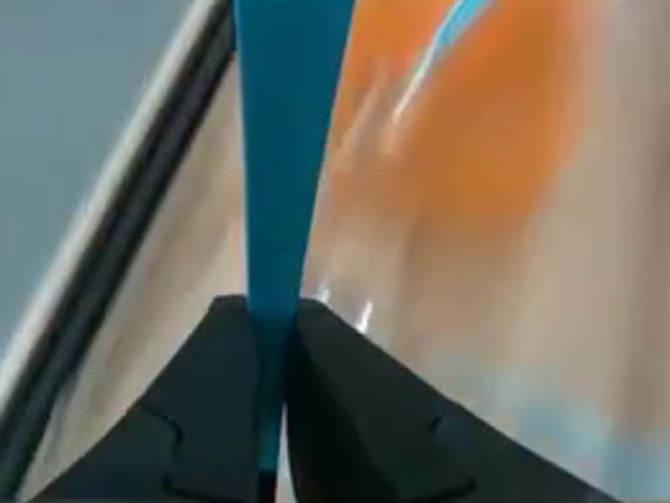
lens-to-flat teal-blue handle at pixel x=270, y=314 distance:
10 cm
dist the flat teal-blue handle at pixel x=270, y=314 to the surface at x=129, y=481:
4 cm
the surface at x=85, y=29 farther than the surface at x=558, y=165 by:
121 cm
